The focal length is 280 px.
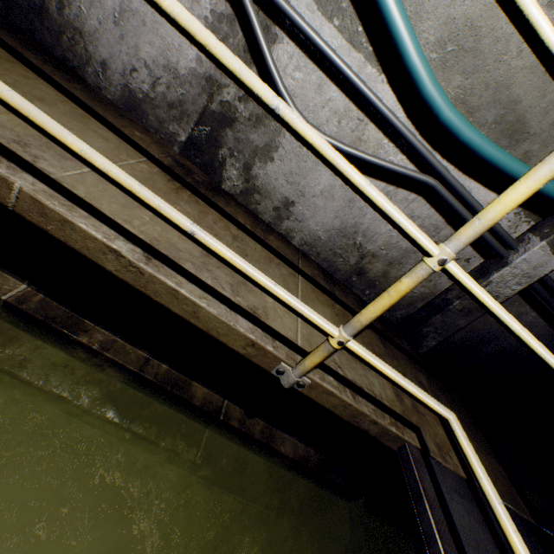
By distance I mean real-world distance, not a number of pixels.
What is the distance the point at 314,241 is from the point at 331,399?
142 centimetres

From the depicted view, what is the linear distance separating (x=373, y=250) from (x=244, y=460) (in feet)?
6.08

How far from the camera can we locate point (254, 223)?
7.11 feet

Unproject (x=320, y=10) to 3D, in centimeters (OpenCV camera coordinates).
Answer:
(27, -163, 170)

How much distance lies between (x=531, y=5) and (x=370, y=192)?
50 centimetres

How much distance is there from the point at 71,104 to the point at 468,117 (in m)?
2.50

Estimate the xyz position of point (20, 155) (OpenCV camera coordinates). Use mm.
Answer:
(-963, -456, 1039)

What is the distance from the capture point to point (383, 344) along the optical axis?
83.9 inches

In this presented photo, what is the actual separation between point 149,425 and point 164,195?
1.26 meters

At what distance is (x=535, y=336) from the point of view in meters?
2.68

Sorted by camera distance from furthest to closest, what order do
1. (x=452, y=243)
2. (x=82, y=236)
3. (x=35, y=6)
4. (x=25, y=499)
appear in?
(x=35, y=6) > (x=25, y=499) > (x=82, y=236) > (x=452, y=243)

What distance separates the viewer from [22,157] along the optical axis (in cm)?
104

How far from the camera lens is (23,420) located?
1.29m

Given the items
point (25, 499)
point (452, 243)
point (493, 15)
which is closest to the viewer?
point (452, 243)

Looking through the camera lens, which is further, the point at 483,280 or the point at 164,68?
the point at 483,280

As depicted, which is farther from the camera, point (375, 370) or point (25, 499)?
point (375, 370)

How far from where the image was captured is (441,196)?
2.05m

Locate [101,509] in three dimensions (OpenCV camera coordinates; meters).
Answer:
(-0.79, 1.05, 1.25)

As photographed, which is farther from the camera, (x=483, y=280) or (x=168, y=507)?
(x=483, y=280)

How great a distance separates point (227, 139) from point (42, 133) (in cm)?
116

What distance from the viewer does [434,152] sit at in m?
2.01

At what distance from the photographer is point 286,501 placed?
1.70 metres

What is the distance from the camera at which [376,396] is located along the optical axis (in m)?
1.51
